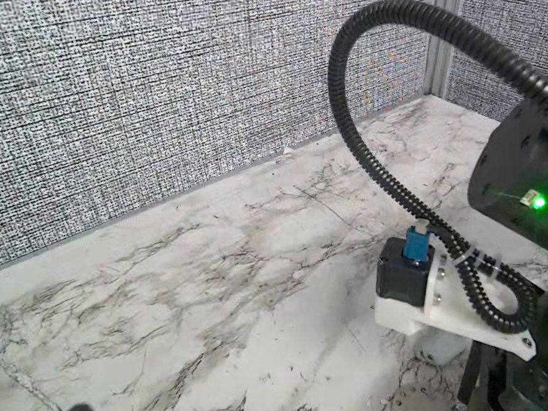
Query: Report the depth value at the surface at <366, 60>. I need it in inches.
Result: 28.2 inches
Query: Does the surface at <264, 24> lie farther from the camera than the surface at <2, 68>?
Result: Yes
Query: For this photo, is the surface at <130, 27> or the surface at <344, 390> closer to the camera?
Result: The surface at <344, 390>
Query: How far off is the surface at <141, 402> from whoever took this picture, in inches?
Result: 13.5 inches
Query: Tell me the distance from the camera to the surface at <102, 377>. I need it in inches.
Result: 14.2 inches
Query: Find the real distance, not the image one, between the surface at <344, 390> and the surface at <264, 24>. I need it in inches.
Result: 17.8 inches
